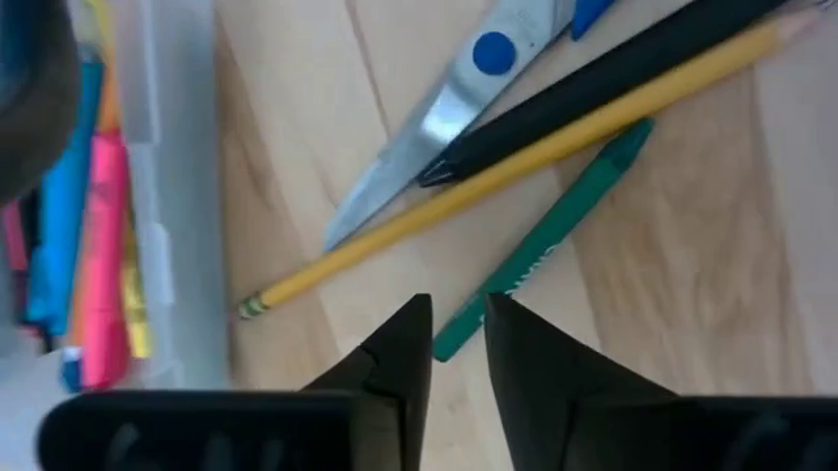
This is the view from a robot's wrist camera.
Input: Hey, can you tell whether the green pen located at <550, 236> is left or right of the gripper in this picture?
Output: Right
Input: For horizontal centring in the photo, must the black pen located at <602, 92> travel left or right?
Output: Left
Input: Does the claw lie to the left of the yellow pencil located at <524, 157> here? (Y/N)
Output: Y
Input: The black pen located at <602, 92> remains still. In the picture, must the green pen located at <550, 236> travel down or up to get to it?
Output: Up
